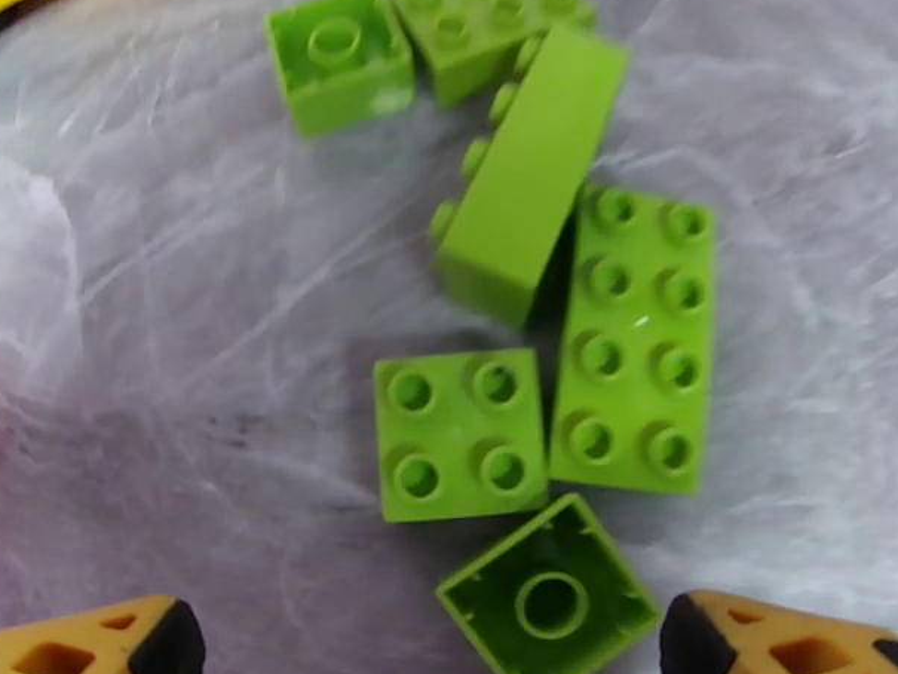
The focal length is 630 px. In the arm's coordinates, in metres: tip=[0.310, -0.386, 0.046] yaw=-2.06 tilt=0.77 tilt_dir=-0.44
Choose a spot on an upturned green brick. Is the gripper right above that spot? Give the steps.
Upturned green brick: at (545, 601)
Going straight down, the gripper lands at: (450, 614)
Error right in the picture ≈ 0.018 m
Error up in the picture ≈ 0.000 m
Picture right, in the arm's axes = (cos(yaw), sin(yaw)) = (cos(-2.06), sin(-2.06)) = (-0.470, -0.883)
Picture up, in the arm's axes = (-sin(yaw), cos(yaw)) = (0.883, -0.470)
Move = error right * picture right + error up * picture up = 0.018 * (-0.470, -0.883) + 0.000 * (0.883, -0.470) = (-0.008, -0.016) m
New position = tip + move = (0.310, -0.386) + (-0.008, -0.016) = (0.302, -0.402) m
Distance to move = sqrt((-0.008)^2 + (-0.016)^2) = 0.018 m
Lined up (within 0.02 m)? 0.018 < 0.02, so yes
